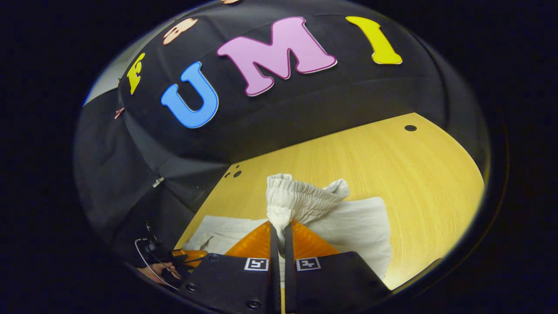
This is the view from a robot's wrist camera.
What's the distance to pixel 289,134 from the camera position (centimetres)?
59.5cm
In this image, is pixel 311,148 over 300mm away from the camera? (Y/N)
Y
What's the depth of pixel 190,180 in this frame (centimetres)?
72.4cm
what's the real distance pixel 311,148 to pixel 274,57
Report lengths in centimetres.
43.0cm
